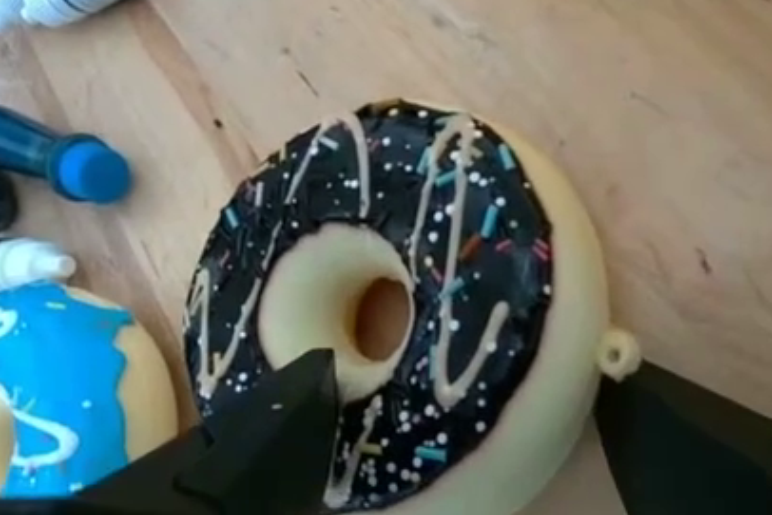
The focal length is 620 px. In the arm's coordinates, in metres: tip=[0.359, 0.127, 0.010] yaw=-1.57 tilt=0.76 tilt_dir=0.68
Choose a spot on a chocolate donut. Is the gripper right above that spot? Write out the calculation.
Chocolate donut: at (386, 318)
Going straight down, the gripper lands at: (465, 376)
Gap right in the image: about -0.016 m
Gap up in the image: about 0.011 m
Image right, in the arm's axes = (cos(yaw), sin(yaw)) = (cos(-1.57), sin(-1.57)) = (0.001, -1.000)
Image up, in the arm's axes = (-sin(yaw), cos(yaw)) = (1.000, 0.001)
Move = gap right * image right + gap up * image up = -0.016 * (0.001, -1.000) + 0.011 * (1.000, 0.001) = (0.011, 0.016) m
New position = tip + move = (0.359, 0.127) + (0.011, 0.016) = (0.370, 0.143) m
Length of the move = sqrt(0.011^2 + 0.016^2) = 0.019 m
Lined up (within 0.02 m)? 0.019 < 0.02, so yes
